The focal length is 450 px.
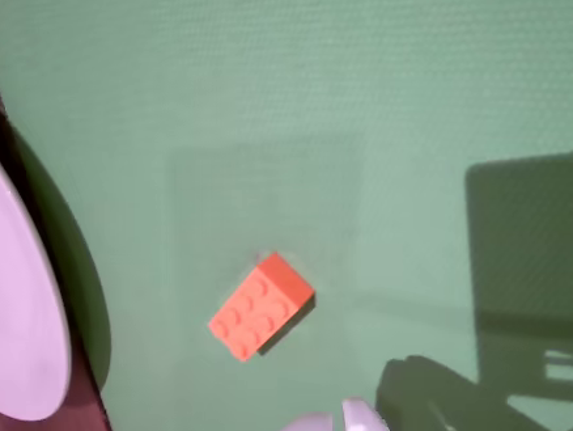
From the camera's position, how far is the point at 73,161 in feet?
0.570

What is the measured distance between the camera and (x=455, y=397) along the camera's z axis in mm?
119

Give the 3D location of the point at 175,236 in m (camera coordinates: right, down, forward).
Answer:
(-0.039, 0.007, 0.158)

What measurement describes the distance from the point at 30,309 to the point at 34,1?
133 millimetres

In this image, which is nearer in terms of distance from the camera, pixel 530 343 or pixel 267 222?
pixel 530 343

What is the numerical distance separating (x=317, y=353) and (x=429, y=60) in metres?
0.089

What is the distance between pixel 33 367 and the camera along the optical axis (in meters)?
0.217

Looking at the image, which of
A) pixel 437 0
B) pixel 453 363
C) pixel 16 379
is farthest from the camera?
pixel 16 379

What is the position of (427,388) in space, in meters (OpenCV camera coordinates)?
(0.039, 0.048, 0.123)

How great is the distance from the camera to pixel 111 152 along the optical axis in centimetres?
16.1

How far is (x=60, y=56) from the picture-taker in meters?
0.159

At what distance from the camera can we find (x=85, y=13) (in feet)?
0.480

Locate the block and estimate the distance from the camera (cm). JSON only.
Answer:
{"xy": [260, 305], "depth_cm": 13.5}

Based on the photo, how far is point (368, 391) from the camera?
134mm

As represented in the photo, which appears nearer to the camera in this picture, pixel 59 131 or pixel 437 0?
pixel 437 0

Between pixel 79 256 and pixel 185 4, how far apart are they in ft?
0.384

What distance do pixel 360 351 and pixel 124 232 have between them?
9.9cm

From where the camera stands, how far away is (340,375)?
0.453ft
